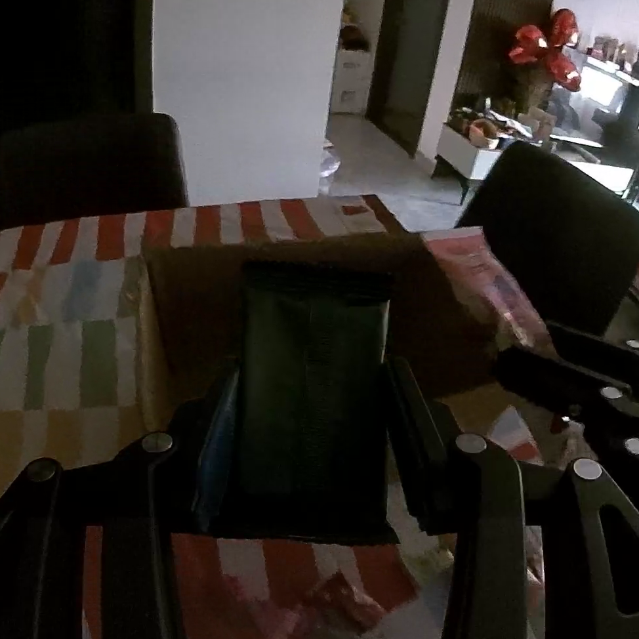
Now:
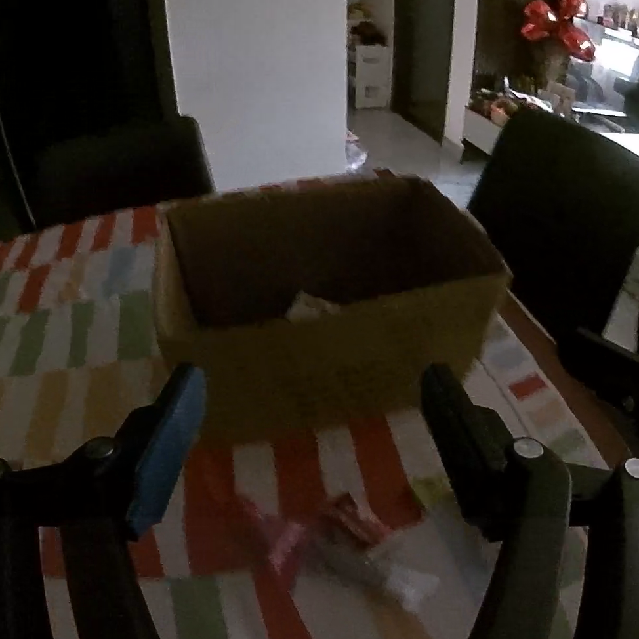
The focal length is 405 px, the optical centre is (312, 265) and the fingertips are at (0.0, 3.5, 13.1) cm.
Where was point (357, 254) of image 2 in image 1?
[354, 314]
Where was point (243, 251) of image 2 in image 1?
[230, 306]
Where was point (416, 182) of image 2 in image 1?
[419, 242]
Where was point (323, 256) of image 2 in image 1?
[311, 315]
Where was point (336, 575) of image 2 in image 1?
out of view
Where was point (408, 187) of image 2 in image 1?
[408, 248]
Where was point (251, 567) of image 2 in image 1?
out of view
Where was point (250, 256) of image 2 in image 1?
[237, 311]
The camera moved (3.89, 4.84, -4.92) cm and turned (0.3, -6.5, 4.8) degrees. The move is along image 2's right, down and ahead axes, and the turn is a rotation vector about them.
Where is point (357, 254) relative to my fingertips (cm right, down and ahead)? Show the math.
In image 1: (354, 314)
Lens distortion: small
Without the rotation = (354, 314) rotated by (-0.3, 6.5, -4.8) degrees = (405, 311)
Shift in y = 311 − 254 = 57 px
Pixels from centre = 311 − 265 = 46 px
Depth = (focal length × move down − pixels from centre × move ahead) / shift = (405 × 4.84 − 46 × (-4.92)) / 57 = (1960.2 − (-226.32)) / 57 = 2186.52 / 57 = 38.4 cm
Right of the camera = (x − centre x) × depth / focal length = (357 − 312) × 38.4 / 405 = 4.3 cm
Down from the camera = (y − centre y) × depth / focal length = (254 − 265) × 38.4 / 405 = -1.0 cm
From the fingertips = (right, down, depth) − fingertips = (4.3, -1.0, 38.4) − (0.0, 3.5, 13.1) = (4.3, -4.5, 25.3) cm
Between the fingers? no
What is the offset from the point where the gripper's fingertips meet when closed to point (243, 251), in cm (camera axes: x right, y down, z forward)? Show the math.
In image 1: (230, 306)
Lens distortion: small
Without the rotation = (230, 306) rotated by (-0.3, 6.5, -4.8) degrees = (281, 312)
Shift in y = 312 − 251 = 61 px
Pixels from centre = 312 − 265 = 47 px
Depth = (focal length × move down − pixels from centre × move ahead) / shift = (405 × 4.84 − 47 × (-4.92)) / 61 = (1960.2 − (-231.24)) / 61 = 2191.44 / 61 = 35.9 cm
Right of the camera ≈ -6.3 cm
Down from the camera ≈ -1.3 cm
From the fingertips = (right, down, depth) − fingertips = (-6.3, -1.3, 35.9) − (0.0, 3.5, 13.1) = (-6.3, -4.8, 22.8) cm
Between the fingers? no
